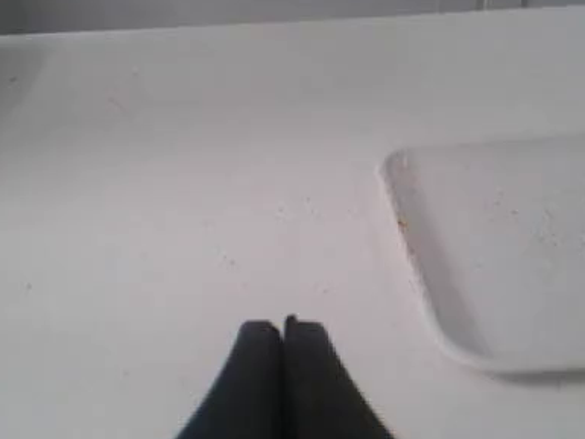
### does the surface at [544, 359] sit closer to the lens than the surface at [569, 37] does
Yes.

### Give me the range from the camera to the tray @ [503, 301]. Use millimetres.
381

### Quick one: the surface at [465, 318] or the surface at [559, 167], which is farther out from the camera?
surface at [559, 167]

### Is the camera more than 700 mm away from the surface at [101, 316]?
No.

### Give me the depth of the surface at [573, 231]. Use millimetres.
424

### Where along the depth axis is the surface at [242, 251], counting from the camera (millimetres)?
423

